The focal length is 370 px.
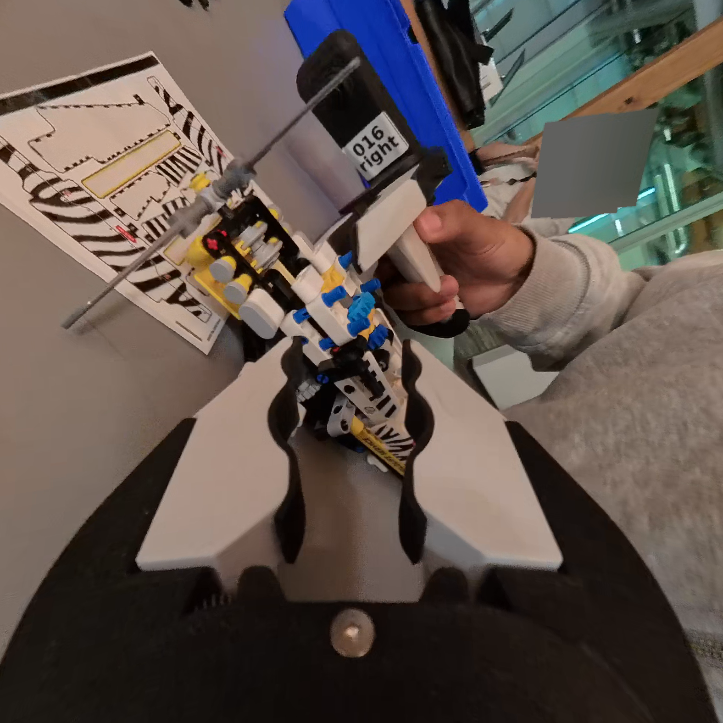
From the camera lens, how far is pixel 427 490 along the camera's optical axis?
0.243 ft

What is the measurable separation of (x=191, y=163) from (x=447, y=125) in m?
0.487

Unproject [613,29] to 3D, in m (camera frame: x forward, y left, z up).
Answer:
(4.412, -2.834, 3.739)

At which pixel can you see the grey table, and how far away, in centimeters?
(14, 369), 10.6 centimeters

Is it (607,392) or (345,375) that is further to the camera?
(607,392)

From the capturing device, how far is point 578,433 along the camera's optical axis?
24.7 centimetres

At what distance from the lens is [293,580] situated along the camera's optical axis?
0.155 meters

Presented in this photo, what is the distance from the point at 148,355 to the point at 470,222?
18.9 cm

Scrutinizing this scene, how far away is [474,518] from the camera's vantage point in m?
0.069

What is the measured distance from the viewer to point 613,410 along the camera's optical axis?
24.0 cm

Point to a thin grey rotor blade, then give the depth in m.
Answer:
(214, 193), 0.141 m

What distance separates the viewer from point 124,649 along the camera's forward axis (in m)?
0.049

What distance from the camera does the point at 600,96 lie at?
7.518 ft

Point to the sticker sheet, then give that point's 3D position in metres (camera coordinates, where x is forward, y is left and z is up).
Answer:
(76, 169), at (0.147, 0.112, 0.074)

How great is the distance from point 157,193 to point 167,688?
19.3 cm

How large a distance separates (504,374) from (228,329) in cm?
329.5

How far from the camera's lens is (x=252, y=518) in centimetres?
6.8

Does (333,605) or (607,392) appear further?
(607,392)

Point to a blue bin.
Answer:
(376,59)

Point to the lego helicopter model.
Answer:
[300,303]

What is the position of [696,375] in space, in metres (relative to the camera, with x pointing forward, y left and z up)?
(0.219, -0.196, -0.009)

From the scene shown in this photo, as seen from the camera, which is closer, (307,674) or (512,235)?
(307,674)
